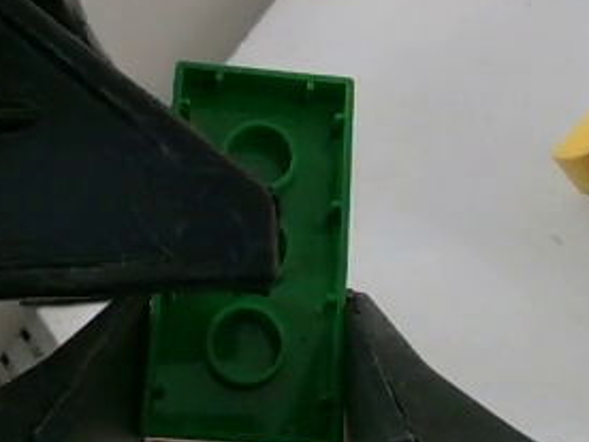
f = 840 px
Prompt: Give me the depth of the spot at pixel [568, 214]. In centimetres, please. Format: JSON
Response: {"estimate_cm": 41.9}

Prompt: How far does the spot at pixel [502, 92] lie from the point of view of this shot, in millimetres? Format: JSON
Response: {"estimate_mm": 501}

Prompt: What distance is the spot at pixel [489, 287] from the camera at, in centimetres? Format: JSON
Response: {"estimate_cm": 42.6}

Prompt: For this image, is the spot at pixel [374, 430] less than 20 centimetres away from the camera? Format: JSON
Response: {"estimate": true}

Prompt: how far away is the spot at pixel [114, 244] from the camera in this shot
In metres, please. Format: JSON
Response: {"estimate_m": 0.104}

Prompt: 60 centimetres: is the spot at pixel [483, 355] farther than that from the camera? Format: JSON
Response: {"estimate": false}

